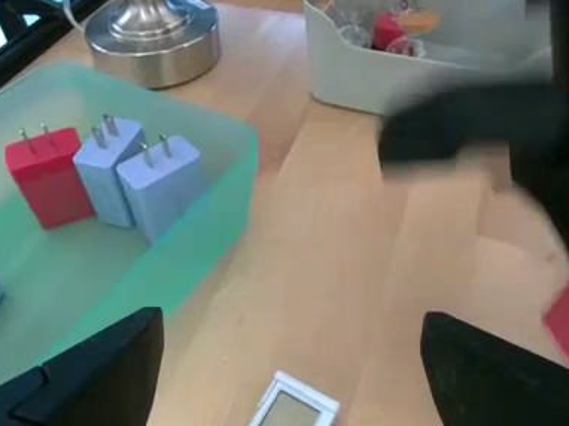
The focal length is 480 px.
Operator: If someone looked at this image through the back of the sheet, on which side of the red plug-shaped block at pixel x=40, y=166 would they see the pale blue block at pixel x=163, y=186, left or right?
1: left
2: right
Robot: 1
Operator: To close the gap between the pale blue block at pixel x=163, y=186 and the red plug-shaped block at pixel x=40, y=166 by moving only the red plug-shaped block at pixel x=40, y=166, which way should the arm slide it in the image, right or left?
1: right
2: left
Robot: 1
